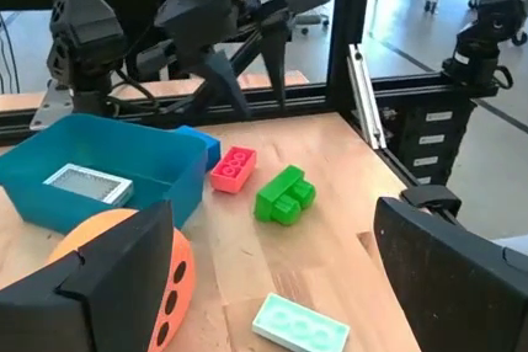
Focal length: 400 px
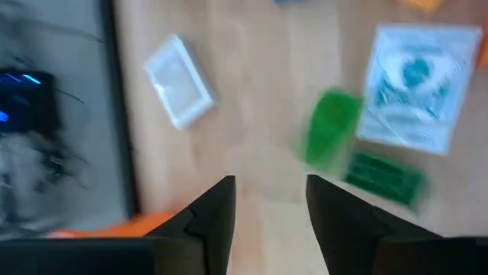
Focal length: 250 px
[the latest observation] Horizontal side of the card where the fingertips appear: left
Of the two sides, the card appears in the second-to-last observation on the left.
